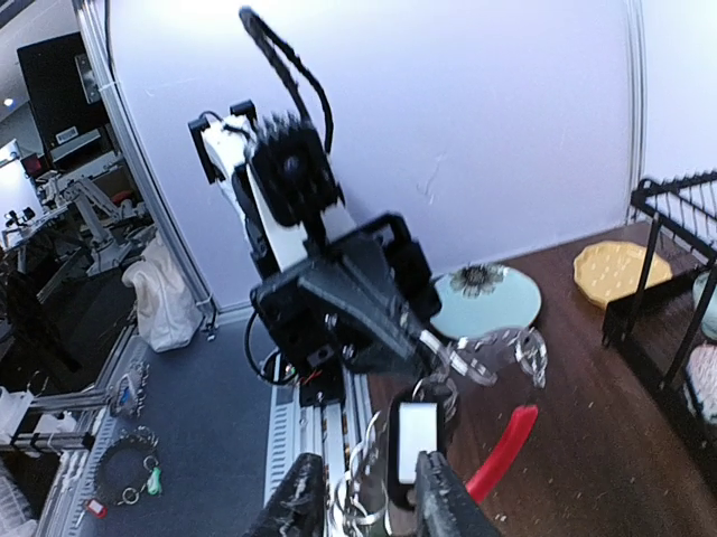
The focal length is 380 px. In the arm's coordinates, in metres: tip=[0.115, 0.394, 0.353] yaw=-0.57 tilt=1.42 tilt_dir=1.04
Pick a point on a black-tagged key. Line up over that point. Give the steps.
Black-tagged key: at (417, 430)
Going straight down, the gripper lands: below the picture
Gap right in the picture ≈ 0.011 m
Gap up in the picture ≈ 0.029 m
Picture right, in the arm's axes = (cos(yaw), sin(yaw)) = (cos(-0.57), sin(-0.57)) = (0.842, -0.540)
Picture up, in the arm's axes = (-sin(yaw), cos(yaw)) = (0.540, 0.842)
Move = gap right * picture right + gap up * picture up = 0.011 * (0.842, -0.540) + 0.029 * (0.540, 0.842) = (0.025, 0.018) m
New position = tip + move = (0.115, 0.394) + (0.025, 0.018) = (0.140, 0.412) m
Distance to move = sqrt(0.025^2 + 0.018^2) = 0.031 m
Lined up before the move (within 0.02 m)? 0.031 >= 0.02, so no
